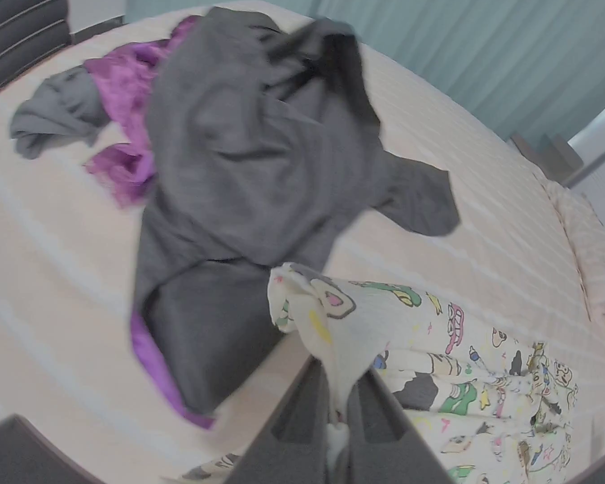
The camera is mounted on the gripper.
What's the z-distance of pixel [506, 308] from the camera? roughly 27.7 cm
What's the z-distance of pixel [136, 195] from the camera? roughly 19.4 cm
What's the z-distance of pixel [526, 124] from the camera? roughly 97.6 cm
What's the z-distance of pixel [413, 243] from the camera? roughly 28.3 cm
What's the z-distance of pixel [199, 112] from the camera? roughly 14.7 cm
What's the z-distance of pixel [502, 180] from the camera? roughly 53.3 cm
